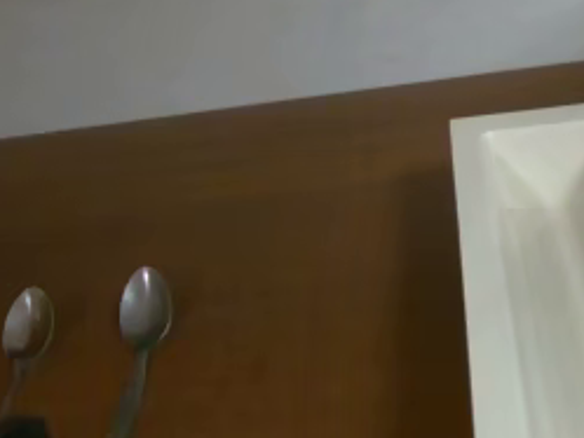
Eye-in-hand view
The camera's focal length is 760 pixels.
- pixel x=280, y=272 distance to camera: 43 cm
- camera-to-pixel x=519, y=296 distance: 37 cm
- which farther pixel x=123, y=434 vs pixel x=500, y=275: pixel x=123, y=434
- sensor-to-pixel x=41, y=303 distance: 44 cm
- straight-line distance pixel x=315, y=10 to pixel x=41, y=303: 30 cm
